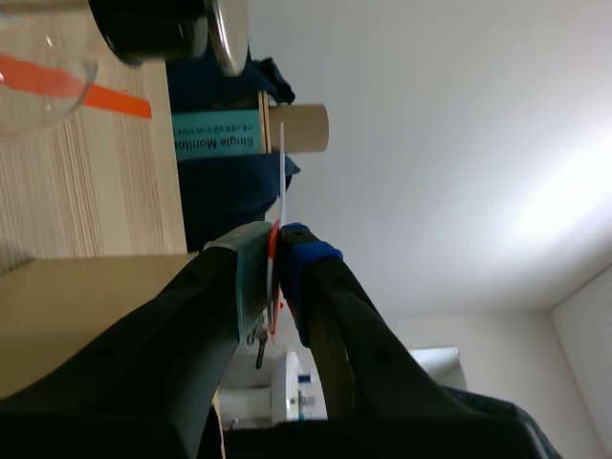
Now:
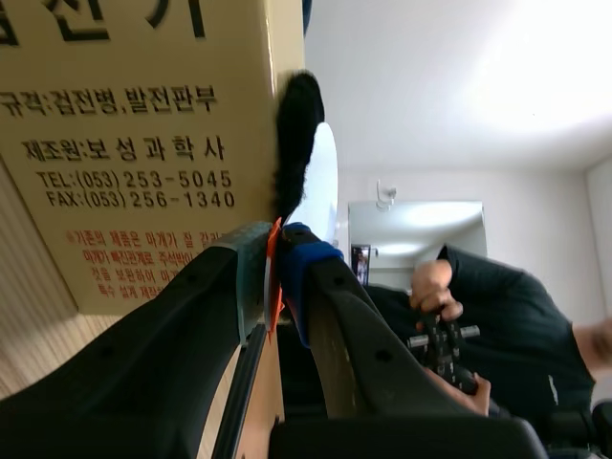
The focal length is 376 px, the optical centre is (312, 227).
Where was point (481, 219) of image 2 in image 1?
[458, 363]
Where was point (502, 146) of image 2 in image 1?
[467, 291]
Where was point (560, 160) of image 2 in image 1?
[524, 300]
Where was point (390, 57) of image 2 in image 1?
[351, 224]
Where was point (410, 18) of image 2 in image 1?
[364, 195]
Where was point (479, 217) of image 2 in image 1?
[456, 361]
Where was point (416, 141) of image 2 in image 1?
[385, 289]
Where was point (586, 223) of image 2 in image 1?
[564, 361]
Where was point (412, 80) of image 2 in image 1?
[373, 240]
